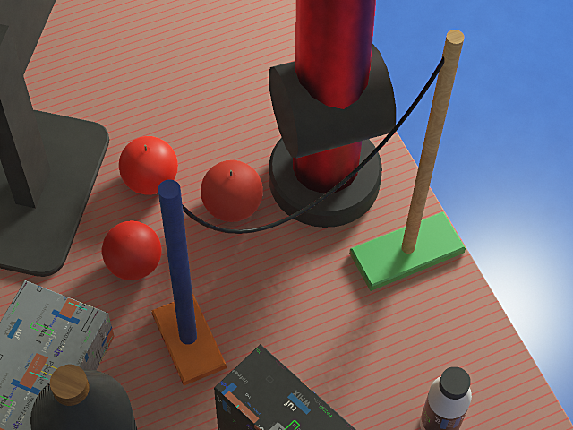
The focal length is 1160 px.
How much depth separates point (12, 116) from point (531, 161) in metres? Digits only.
1.20
Tell me the distance from the viewpoint to the bottle at (447, 400). Report lengths in metres. Digits only.
1.17
What is the true 3D distance from the bottle at (447, 400) to the ball at (132, 250) in metres? Digits only.
0.39
